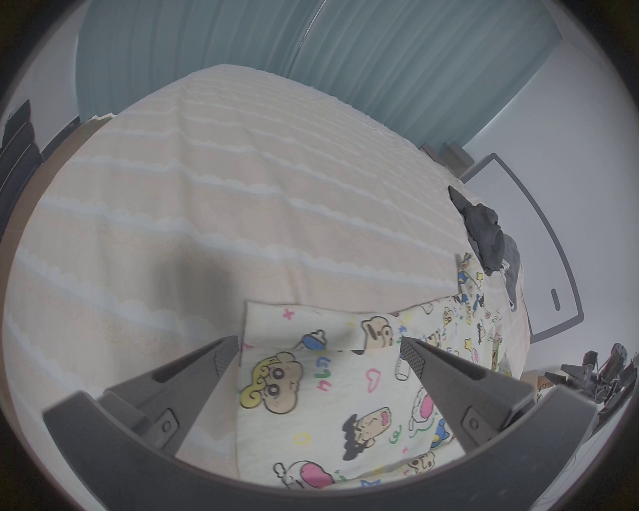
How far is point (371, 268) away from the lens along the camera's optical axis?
207 mm

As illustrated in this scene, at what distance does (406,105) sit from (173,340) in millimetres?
1611

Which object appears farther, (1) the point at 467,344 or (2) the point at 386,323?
(1) the point at 467,344

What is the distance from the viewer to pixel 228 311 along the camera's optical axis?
4.63 inches

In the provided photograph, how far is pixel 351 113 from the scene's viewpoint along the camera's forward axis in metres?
0.640

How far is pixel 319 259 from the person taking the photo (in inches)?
7.04

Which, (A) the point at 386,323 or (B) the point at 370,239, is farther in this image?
(B) the point at 370,239

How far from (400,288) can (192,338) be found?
0.230 m

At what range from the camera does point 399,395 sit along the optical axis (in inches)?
5.40

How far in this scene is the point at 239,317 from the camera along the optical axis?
4.69 inches

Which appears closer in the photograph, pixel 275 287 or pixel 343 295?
pixel 275 287

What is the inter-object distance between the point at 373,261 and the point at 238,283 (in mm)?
159

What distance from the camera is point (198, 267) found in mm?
122

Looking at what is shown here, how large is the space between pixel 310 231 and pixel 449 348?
262mm

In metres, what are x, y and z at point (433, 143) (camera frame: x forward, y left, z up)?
(1.290, -1.100, 1.076)

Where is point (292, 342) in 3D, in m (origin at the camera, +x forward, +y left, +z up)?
(0.120, 0.020, -0.065)

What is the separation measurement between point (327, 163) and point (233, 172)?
169mm

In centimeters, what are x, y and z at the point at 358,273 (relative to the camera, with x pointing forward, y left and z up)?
(19.4, -4.5, -2.1)

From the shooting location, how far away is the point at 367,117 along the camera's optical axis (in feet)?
2.425

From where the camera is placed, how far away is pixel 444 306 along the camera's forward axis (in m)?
0.224

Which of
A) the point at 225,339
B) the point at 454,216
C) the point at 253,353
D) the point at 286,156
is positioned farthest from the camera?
the point at 454,216

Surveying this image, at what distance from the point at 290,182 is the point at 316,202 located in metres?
0.044

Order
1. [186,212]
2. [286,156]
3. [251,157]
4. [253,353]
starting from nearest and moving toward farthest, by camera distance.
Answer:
1. [253,353]
2. [186,212]
3. [251,157]
4. [286,156]
